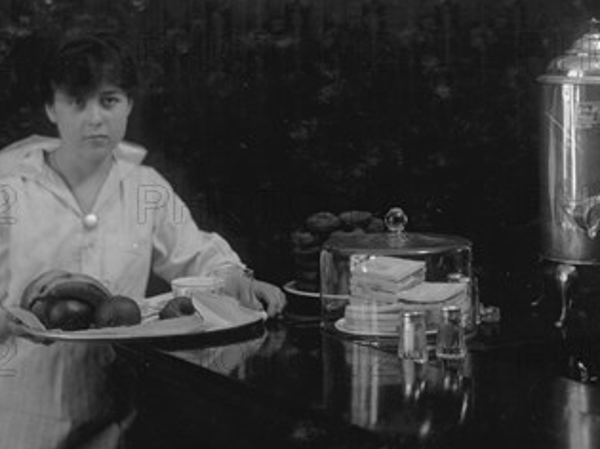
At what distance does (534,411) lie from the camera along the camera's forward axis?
250 centimetres

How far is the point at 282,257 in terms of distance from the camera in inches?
146

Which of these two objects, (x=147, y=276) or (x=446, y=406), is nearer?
(x=446, y=406)

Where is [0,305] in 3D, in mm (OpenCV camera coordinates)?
(-681, 185, 3432)

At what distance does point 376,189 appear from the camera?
3840 mm

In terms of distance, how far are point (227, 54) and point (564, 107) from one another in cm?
81

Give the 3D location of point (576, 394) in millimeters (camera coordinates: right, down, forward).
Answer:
(492, 303, 2661)

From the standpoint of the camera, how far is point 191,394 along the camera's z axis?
293 cm

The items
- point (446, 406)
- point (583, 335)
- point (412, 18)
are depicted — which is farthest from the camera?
point (412, 18)

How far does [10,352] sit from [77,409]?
0.65 feet

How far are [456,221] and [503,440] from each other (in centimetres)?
171

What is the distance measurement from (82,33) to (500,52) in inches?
43.9

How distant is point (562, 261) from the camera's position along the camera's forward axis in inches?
136

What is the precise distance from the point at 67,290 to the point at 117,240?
0.77 ft

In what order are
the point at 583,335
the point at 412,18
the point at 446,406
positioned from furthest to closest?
the point at 412,18, the point at 583,335, the point at 446,406

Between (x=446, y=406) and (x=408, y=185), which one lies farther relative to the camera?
(x=408, y=185)

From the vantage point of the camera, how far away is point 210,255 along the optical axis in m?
3.63

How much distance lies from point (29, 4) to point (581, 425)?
168cm

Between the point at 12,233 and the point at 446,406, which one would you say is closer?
the point at 446,406

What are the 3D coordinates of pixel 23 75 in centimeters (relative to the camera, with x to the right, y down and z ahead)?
(-62, -34, 343)

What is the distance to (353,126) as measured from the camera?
3790 mm

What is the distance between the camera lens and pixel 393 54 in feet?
12.5

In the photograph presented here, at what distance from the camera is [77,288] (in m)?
3.34
